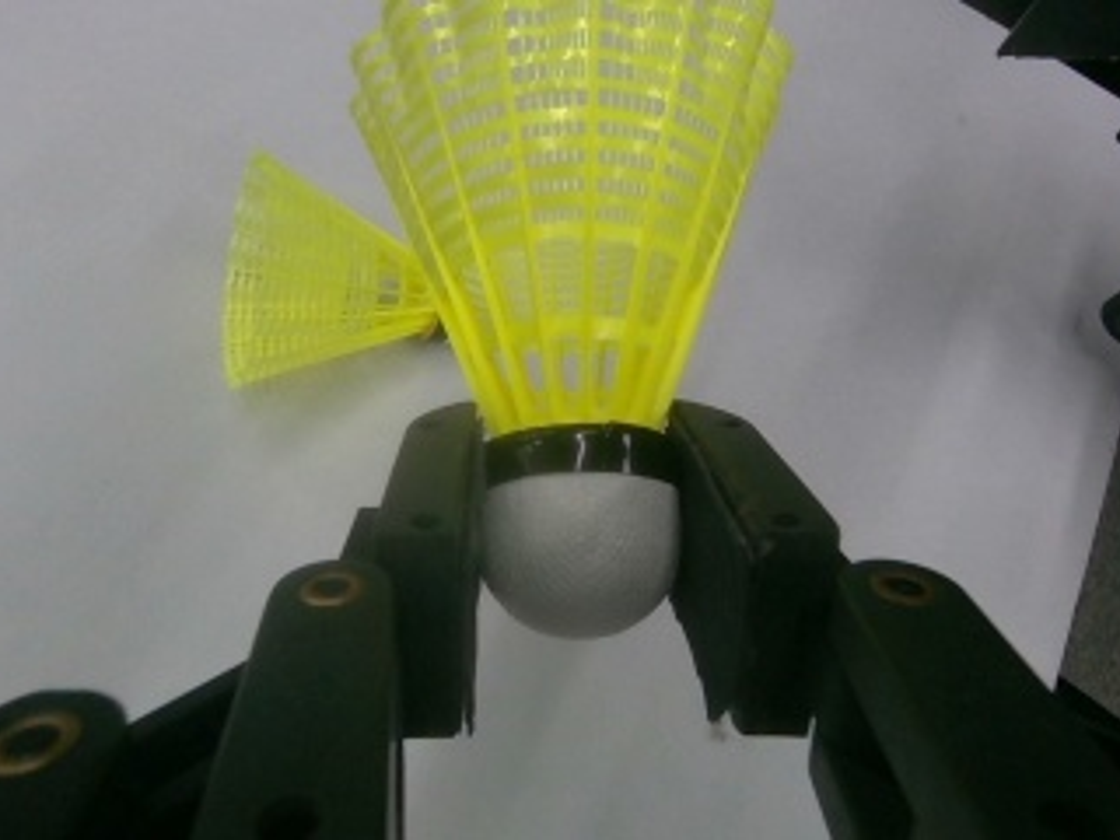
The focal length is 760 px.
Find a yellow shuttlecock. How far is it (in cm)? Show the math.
Location: (327, 288)
Edges: (282, 167), (334, 355)
Span in the image = √((334 - 282)² + (355 - 167)²) = 195 px
True span ≈ 5.2 cm
Distance from the camera = focal length × true span / span in the image = 760 × 5.2 / 195 = 20.3 cm
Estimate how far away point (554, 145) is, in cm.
9.2
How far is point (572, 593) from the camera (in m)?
0.090
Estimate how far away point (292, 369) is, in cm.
21.6
